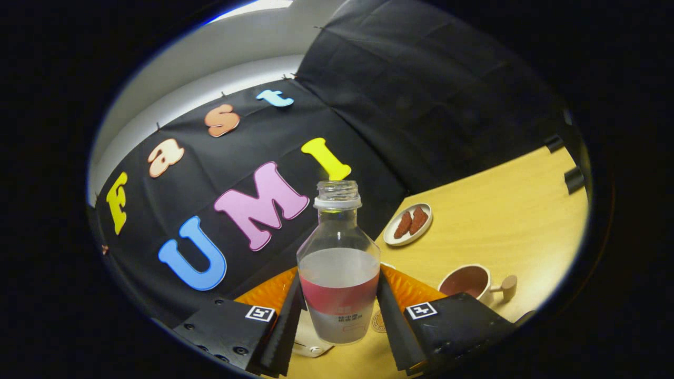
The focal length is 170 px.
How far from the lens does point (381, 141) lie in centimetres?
102.8

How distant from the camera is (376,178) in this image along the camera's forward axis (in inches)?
38.74

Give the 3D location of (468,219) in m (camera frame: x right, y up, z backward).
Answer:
(0.368, -0.076, -0.399)

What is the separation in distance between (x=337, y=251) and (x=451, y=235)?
17.39 inches

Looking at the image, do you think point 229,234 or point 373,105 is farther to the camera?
point 373,105

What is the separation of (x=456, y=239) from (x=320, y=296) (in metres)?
0.426

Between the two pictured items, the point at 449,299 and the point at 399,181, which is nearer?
the point at 449,299

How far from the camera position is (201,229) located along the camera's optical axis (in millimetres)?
500

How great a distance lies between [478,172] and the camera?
0.746m

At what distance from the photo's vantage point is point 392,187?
101.1 centimetres

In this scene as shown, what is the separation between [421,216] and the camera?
56.8 centimetres

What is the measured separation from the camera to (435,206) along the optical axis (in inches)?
23.46

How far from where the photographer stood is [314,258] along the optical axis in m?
0.103

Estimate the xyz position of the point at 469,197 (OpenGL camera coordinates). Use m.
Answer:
(0.434, -0.005, -0.468)

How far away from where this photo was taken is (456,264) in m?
0.303

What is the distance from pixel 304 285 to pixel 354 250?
0.047 meters

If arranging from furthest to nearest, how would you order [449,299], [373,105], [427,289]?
[373,105] > [427,289] > [449,299]

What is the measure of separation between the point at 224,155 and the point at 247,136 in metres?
0.176

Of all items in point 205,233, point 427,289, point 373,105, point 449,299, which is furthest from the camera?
point 373,105

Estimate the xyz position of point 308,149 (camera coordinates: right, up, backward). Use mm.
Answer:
(-175, 282, -868)

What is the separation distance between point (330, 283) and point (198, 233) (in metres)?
0.688

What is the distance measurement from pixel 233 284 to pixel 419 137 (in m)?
1.227

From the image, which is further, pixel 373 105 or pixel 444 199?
pixel 373 105
